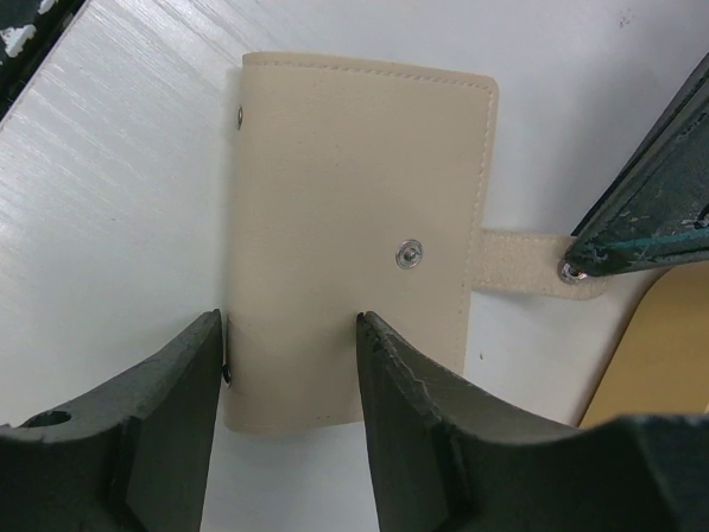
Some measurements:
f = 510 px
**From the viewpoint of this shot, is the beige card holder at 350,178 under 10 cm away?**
no

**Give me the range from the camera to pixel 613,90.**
20.5 cm

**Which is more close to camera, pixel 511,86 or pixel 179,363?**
pixel 179,363

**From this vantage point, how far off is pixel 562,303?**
21.5 cm

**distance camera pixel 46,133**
12.0 cm

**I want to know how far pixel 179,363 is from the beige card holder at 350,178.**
7.1 cm

